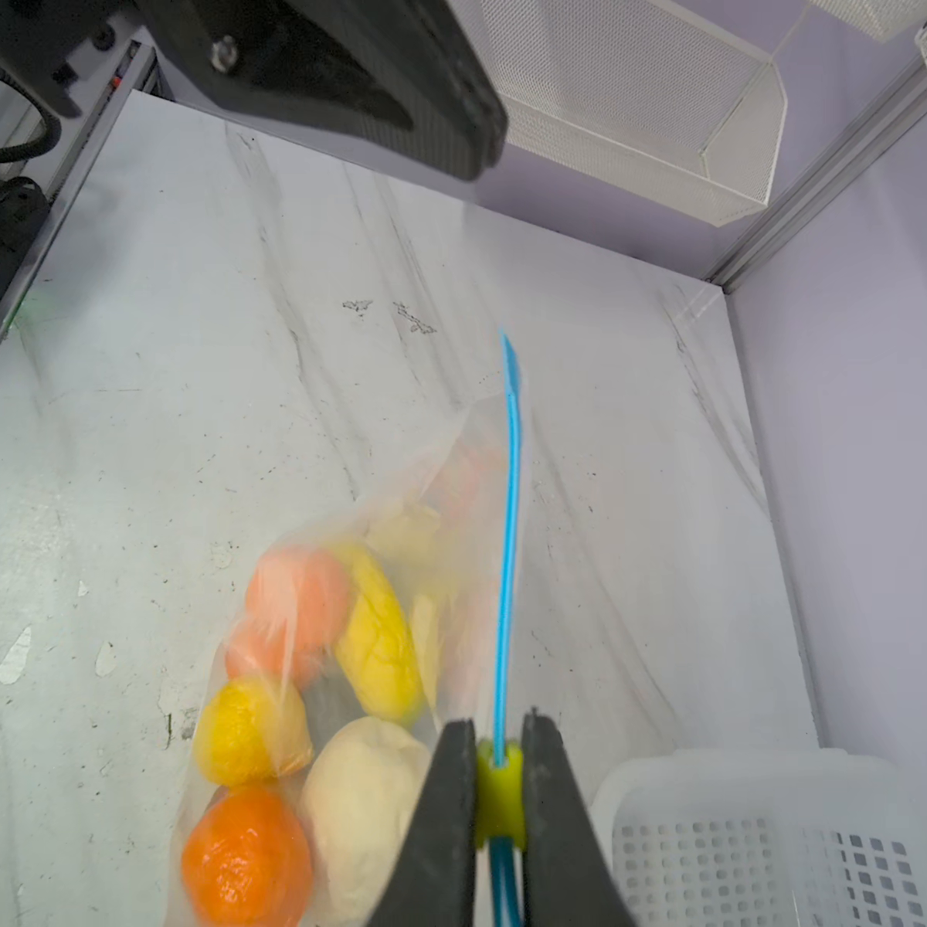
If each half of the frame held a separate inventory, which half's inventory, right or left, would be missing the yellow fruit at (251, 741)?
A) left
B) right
B
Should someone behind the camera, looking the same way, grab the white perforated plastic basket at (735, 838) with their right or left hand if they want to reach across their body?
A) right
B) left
B
